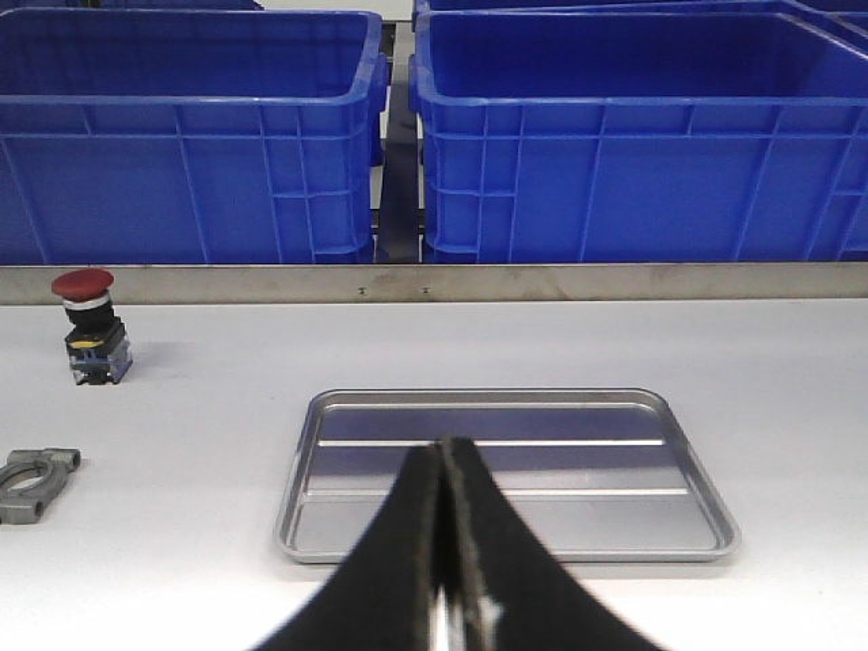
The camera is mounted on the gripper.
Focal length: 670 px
Suppose a sheet of paper hides the photo's right half. Would most of the grey clamp block at (x=22, y=505) be hidden? no
Does the right side of the frame lie nearer to the silver-grey tray at (x=598, y=468) than the left side does? yes
